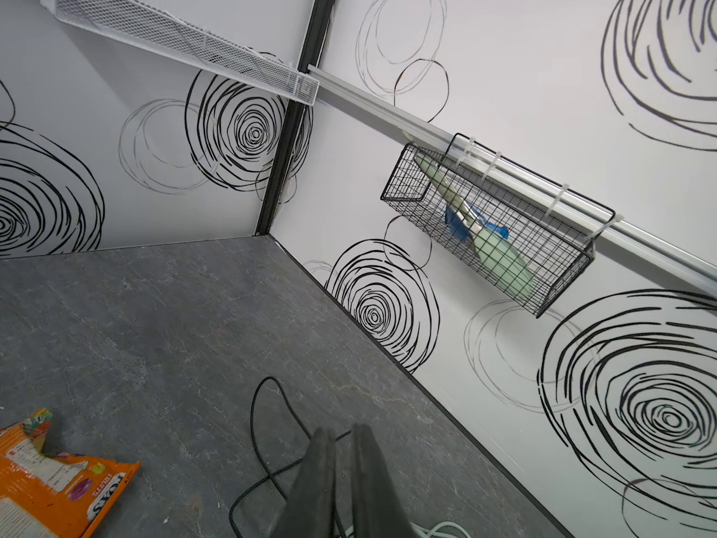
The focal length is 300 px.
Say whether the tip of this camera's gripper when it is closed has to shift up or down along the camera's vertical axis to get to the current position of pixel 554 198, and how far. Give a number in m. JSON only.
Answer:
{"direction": "up", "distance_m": 0.150}

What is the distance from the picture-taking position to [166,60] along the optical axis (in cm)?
53.1

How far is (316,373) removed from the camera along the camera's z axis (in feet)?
1.81

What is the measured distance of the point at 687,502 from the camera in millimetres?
462

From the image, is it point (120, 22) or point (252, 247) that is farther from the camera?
point (252, 247)

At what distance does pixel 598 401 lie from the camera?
1.671ft

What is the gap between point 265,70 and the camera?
24.40 inches

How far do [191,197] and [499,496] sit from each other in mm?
844

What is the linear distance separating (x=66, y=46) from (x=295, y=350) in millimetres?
584

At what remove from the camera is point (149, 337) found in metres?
0.46

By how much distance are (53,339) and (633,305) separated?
0.83m

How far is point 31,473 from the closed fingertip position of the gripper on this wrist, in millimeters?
350

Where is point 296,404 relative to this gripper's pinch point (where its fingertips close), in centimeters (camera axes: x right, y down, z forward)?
(-9.5, 15.6, 39.0)

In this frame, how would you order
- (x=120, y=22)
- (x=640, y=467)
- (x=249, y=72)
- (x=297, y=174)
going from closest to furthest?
(x=120, y=22) → (x=640, y=467) → (x=249, y=72) → (x=297, y=174)

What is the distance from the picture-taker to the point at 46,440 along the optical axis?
1.026 ft

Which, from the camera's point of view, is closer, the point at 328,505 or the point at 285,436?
the point at 328,505

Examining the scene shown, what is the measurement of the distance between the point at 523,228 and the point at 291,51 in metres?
0.62

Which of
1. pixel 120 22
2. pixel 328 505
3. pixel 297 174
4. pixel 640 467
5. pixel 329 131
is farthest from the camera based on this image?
pixel 297 174

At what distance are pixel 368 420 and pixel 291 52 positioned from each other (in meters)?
0.76

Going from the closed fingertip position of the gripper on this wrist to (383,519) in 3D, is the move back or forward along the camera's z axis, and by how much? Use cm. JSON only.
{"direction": "back", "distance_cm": 3.5}

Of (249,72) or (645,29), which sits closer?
(645,29)

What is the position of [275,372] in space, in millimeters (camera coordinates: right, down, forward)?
(-145, 168, 513)

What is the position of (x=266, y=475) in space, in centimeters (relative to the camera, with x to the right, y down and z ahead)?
(-12.1, 25.2, 38.6)

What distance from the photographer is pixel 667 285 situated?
17.47 inches

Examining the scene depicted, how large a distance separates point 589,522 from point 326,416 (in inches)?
18.66

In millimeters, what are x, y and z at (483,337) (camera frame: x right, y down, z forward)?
(241, 126, 605)

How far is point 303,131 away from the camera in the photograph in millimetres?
811
